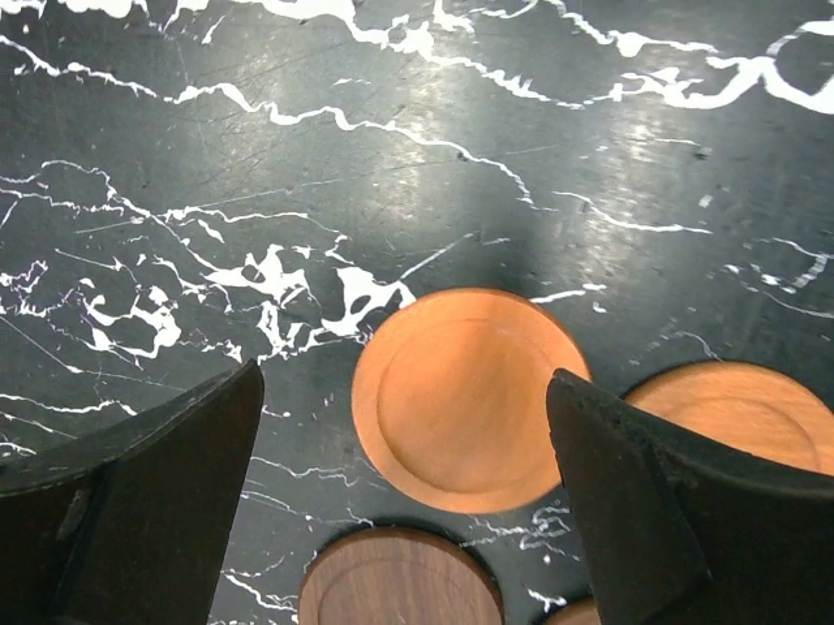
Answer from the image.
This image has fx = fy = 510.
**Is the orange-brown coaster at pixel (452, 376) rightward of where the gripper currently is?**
yes

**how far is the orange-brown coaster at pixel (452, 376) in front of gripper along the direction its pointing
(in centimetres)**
2.3

